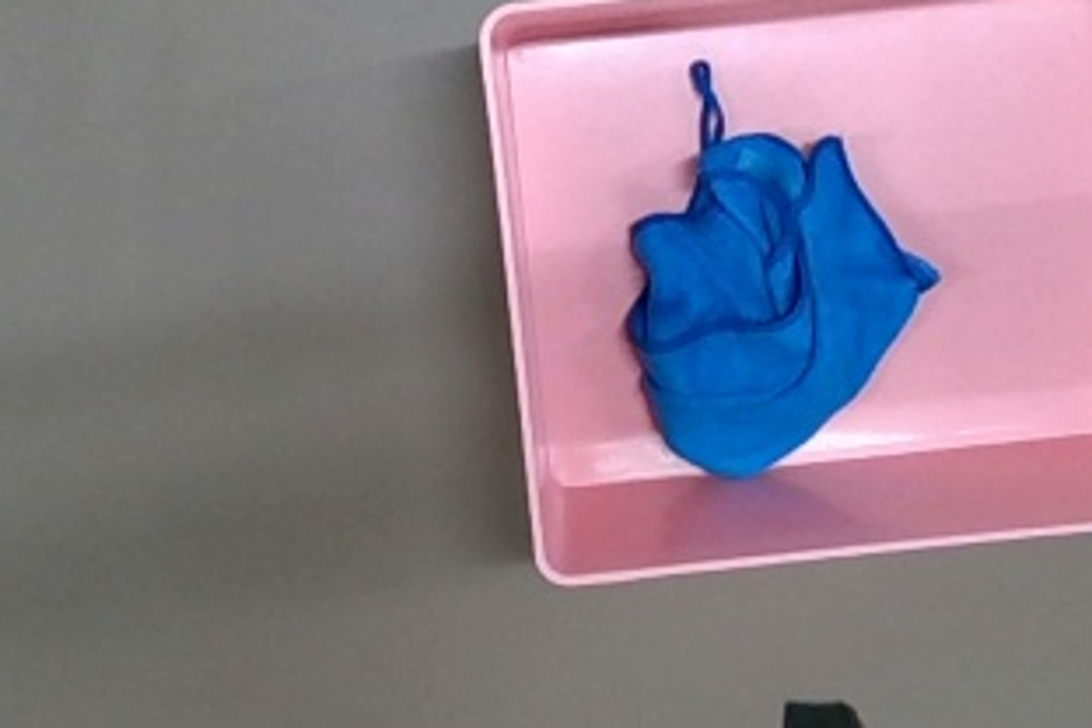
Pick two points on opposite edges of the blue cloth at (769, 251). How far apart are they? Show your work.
Actual span ≈ 15.8 cm
Opposite edges: (665, 435), (835, 137)
Span in the image = √((835 − 665)² + (435 − 137)²) = 343 px
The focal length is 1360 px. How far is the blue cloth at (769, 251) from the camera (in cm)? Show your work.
Distance = focal length × actual span ÷ span in the image = 1360 × 15.8 ÷ 343 = 62.6 cm
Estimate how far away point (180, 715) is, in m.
0.681
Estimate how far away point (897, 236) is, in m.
0.643
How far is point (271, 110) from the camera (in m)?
0.640
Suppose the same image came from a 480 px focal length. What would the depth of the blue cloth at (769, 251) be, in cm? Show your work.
Distance = focal length × actual span ÷ span in the image = 480 × 15.8 ÷ 343 = 22.1 cm
